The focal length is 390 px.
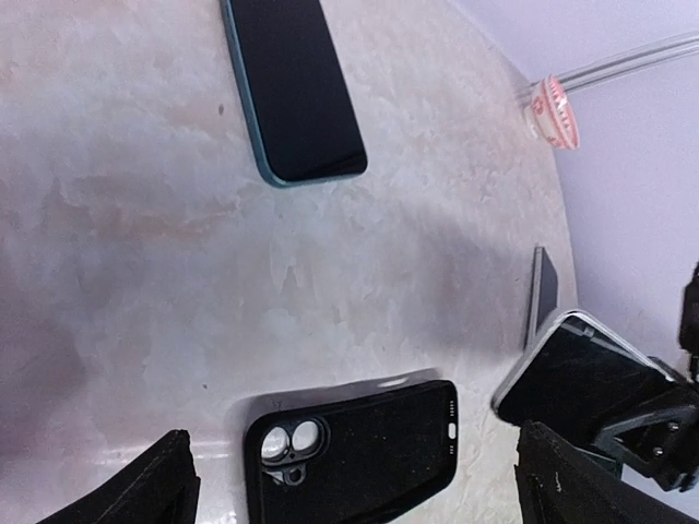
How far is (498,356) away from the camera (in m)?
0.313

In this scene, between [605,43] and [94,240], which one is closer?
[94,240]

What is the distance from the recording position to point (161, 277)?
5.37 inches

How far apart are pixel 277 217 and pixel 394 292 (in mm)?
87

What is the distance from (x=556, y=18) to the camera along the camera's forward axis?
444 millimetres

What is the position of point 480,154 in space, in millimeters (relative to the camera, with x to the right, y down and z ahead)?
(125, -104, 349)

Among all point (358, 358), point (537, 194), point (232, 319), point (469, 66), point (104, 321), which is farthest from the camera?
point (537, 194)

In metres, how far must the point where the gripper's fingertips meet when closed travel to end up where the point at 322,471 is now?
0.089

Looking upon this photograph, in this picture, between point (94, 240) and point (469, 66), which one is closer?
point (94, 240)

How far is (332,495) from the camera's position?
16.9 centimetres

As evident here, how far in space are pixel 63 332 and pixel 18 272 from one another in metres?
0.027

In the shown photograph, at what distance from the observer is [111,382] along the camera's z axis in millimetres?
116

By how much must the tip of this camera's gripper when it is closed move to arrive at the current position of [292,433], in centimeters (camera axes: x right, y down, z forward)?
(-2.8, 2.7, 6.9)

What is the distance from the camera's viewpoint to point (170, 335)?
5.33 inches

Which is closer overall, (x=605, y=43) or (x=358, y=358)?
(x=358, y=358)

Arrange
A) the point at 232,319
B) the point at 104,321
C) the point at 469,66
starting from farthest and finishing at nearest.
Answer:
1. the point at 469,66
2. the point at 232,319
3. the point at 104,321

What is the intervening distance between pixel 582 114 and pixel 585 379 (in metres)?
0.633

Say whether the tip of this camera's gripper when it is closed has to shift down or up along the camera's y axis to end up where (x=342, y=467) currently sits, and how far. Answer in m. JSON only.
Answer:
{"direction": "down", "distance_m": 0.052}

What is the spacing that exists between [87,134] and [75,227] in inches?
1.48

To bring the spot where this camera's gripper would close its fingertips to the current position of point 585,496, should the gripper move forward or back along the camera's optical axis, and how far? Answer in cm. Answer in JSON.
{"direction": "back", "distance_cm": 3.5}

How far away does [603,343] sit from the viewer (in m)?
0.172

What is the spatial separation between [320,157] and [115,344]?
0.432ft

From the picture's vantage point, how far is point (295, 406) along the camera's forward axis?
0.169m

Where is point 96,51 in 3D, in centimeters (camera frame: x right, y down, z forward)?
(-10.9, -9.0, 12.3)

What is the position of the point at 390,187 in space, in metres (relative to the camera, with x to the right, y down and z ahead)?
(0.025, -0.048, 0.242)

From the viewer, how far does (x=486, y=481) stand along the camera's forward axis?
27.7 cm

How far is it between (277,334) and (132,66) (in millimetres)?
138
